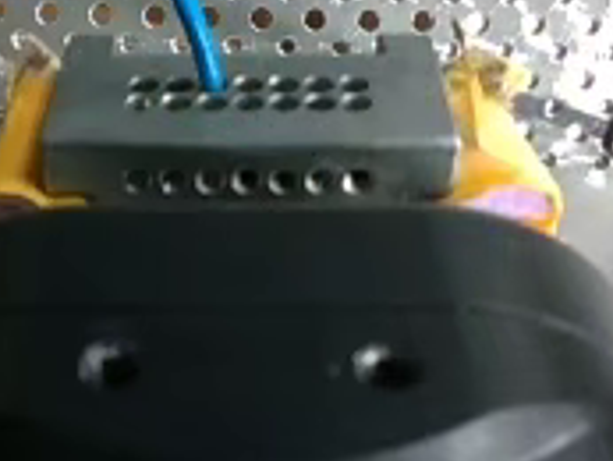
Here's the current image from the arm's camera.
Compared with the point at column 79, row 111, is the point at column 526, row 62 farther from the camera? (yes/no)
Yes.
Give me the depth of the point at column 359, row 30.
39.8 centimetres.
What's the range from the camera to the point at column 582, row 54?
40.6 centimetres.
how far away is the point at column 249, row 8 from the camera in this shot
39.4 centimetres.
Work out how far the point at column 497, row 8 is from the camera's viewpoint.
40.0 centimetres.
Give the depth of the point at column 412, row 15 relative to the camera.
39.9 centimetres.
